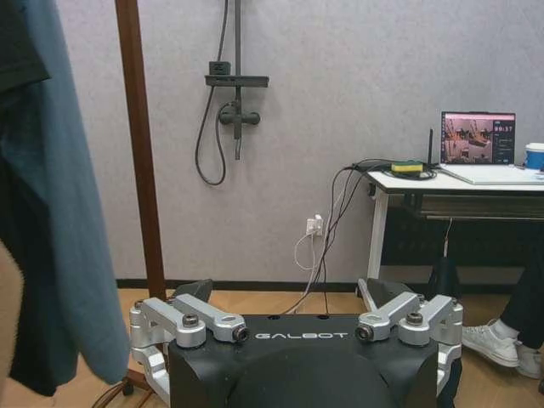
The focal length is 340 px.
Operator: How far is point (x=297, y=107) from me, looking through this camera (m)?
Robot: Approximately 1.59 meters.
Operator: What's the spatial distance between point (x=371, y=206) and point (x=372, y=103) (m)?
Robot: Approximately 0.50 meters.
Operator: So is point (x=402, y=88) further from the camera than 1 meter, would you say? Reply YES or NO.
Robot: YES.
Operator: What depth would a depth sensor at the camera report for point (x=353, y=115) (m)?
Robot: Approximately 1.60 meters.
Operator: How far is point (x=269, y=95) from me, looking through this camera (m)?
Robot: Approximately 1.58 meters.
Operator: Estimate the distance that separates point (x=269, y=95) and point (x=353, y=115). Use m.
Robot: Approximately 0.41 meters.
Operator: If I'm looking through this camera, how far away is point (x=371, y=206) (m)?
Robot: Approximately 1.71 meters.
